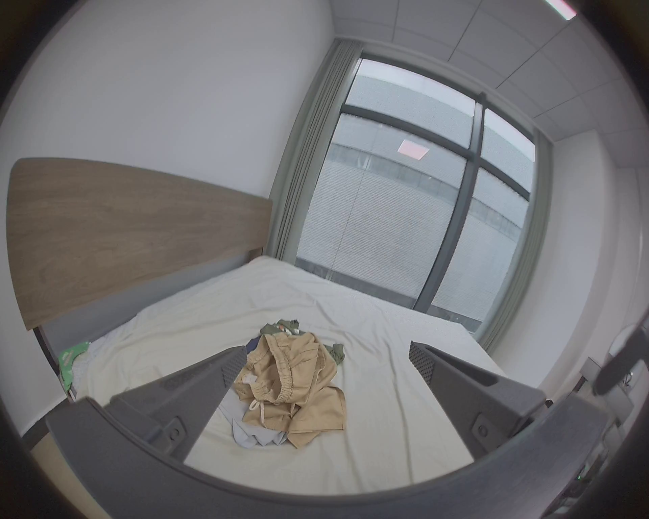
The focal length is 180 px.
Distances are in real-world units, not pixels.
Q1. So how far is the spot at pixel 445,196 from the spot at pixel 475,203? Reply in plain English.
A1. Taking depth into account, the spot at pixel 445,196 and the spot at pixel 475,203 are 34 centimetres apart.

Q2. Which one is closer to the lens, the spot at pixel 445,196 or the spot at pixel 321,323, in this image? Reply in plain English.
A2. Of the two, the spot at pixel 445,196 and the spot at pixel 321,323, the one nearest the camera is the spot at pixel 321,323.

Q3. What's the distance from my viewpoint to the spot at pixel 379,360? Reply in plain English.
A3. The spot at pixel 379,360 is at a depth of 67 centimetres.

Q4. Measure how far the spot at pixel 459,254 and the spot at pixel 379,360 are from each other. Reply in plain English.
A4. A straight line from the spot at pixel 459,254 to the spot at pixel 379,360 would be 144 centimetres long.

